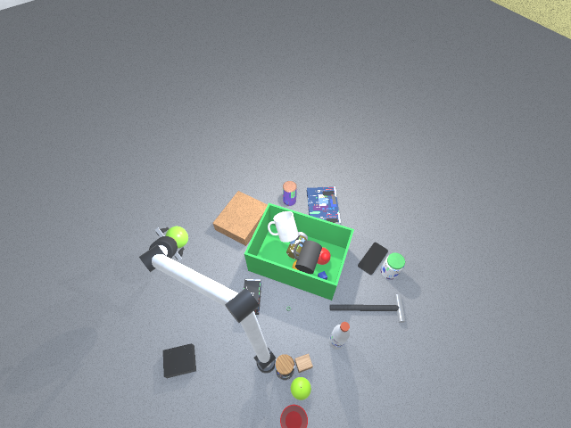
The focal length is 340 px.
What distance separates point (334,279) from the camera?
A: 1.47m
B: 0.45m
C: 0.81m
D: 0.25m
A
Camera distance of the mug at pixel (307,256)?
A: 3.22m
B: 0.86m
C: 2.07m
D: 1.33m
D
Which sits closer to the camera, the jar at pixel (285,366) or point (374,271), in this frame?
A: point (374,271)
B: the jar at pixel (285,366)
B
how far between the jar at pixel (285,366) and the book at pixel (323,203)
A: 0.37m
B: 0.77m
B
